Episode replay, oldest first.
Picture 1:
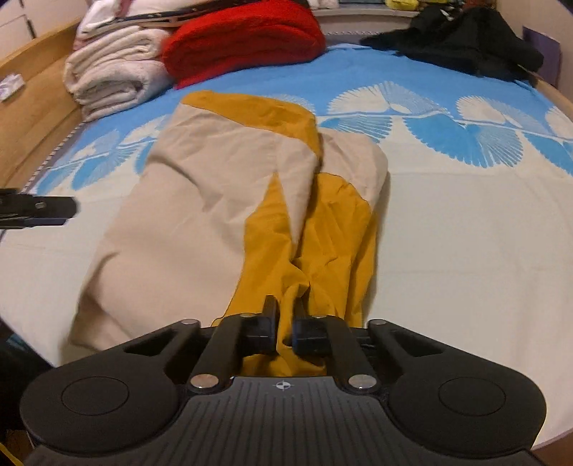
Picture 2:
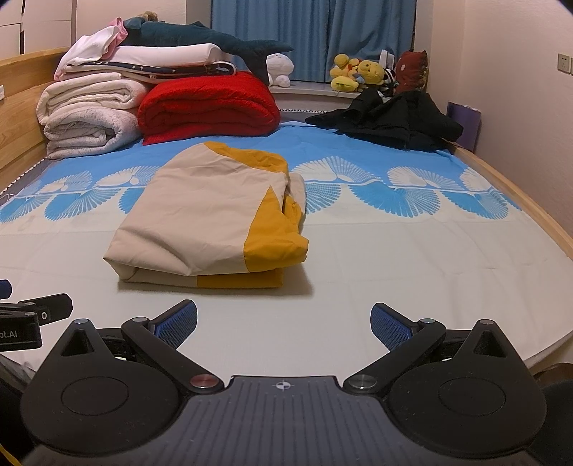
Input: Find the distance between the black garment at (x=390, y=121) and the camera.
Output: Its depth is about 1.019 metres.
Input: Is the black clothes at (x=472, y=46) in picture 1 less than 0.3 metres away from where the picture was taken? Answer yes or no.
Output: no
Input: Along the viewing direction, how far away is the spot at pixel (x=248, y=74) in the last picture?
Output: Approximately 1.024 metres.
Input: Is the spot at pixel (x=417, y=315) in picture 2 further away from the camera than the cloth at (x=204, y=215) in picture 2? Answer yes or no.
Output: no
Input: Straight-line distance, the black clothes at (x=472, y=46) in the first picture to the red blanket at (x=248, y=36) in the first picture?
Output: Just about 0.756 metres.
